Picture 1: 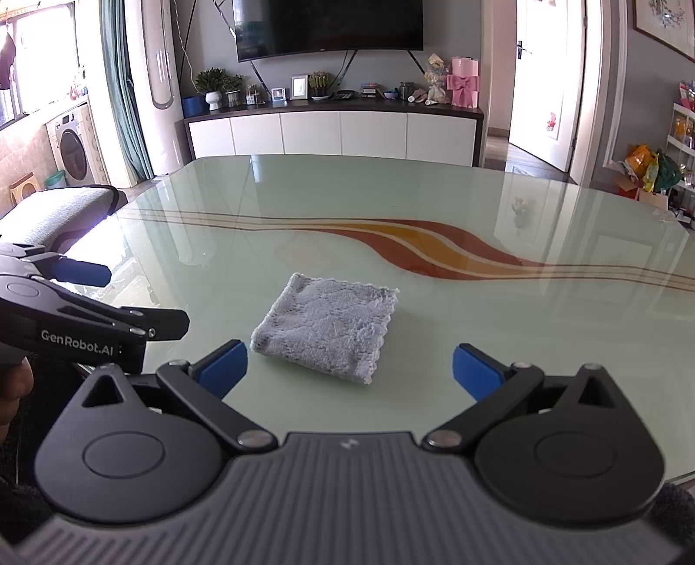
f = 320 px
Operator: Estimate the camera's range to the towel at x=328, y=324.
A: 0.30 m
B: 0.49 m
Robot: A
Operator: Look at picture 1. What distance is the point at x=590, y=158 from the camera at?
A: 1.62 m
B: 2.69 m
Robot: A
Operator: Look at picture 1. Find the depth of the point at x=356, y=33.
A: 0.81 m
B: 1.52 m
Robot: B
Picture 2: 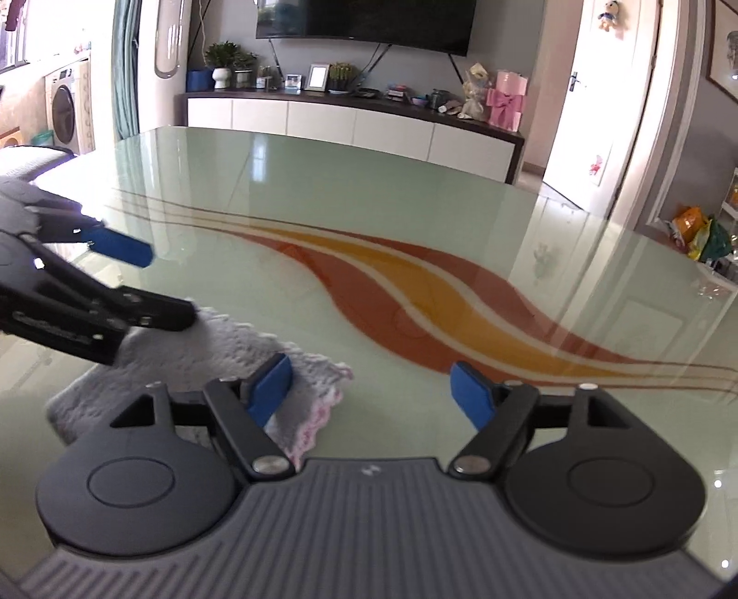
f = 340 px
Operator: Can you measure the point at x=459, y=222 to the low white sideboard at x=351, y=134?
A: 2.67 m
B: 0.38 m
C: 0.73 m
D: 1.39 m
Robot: D
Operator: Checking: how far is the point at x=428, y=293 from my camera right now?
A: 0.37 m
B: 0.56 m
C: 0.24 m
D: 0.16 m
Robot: C
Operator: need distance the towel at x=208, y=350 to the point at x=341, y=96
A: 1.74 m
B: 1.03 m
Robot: A
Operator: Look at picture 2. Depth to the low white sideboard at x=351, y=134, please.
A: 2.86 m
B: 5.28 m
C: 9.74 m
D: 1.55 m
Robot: D
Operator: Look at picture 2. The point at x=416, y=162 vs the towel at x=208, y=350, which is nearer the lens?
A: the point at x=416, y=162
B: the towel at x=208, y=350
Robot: B
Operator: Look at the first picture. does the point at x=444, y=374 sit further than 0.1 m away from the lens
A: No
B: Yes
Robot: B
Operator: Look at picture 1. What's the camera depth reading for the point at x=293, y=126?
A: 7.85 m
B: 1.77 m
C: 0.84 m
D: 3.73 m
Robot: B
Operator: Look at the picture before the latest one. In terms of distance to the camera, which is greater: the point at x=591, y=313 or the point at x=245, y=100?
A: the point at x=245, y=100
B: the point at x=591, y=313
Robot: A
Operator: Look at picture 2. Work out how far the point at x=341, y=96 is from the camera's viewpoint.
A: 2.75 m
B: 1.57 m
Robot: B
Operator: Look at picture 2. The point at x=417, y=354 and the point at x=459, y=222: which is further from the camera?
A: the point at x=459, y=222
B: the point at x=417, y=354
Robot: A
